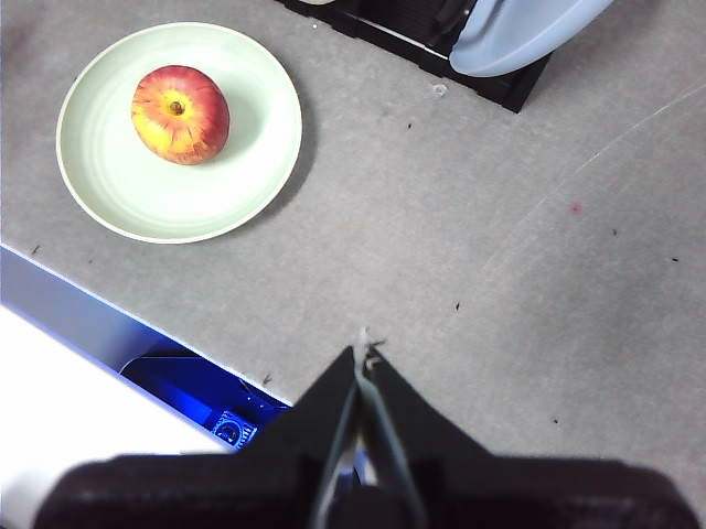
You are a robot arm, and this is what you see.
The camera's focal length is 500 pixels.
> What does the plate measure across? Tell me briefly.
19.6 centimetres or so.
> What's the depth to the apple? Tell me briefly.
37.1 centimetres or so.
